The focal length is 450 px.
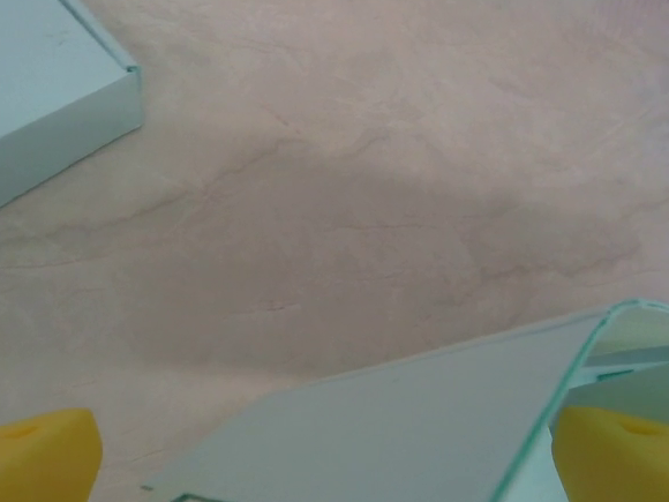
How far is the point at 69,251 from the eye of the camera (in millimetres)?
205

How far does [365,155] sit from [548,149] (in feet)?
0.520

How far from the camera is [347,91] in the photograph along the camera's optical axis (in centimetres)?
29.9

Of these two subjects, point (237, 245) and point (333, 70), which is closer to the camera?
point (237, 245)

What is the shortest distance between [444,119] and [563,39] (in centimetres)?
18.3

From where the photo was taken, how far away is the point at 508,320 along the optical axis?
27.8cm

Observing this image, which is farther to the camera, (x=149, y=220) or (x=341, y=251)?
(x=341, y=251)

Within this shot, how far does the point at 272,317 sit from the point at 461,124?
7.86 inches

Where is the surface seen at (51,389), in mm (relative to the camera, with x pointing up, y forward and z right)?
(-58, 183, -118)

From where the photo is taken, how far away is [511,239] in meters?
0.303

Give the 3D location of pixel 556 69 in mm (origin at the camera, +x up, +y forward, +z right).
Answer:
(154, 391, 189)

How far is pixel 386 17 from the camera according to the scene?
1.113 ft

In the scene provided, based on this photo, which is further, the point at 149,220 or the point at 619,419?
the point at 149,220

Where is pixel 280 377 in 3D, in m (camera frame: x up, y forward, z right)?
(-0.062, 0.218, -0.026)

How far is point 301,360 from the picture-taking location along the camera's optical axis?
22.5 centimetres

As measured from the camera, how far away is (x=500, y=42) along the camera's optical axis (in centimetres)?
37.7

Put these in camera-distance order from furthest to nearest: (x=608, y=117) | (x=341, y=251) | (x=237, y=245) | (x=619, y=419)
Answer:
(x=608, y=117), (x=341, y=251), (x=237, y=245), (x=619, y=419)

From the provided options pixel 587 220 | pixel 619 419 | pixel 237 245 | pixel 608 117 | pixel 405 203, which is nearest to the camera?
pixel 619 419

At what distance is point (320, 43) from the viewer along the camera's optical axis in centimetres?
30.6

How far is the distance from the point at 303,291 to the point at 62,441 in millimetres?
163

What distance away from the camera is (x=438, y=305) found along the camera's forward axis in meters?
0.265

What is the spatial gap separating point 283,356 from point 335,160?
4.78 inches

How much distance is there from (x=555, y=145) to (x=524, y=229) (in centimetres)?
8.9
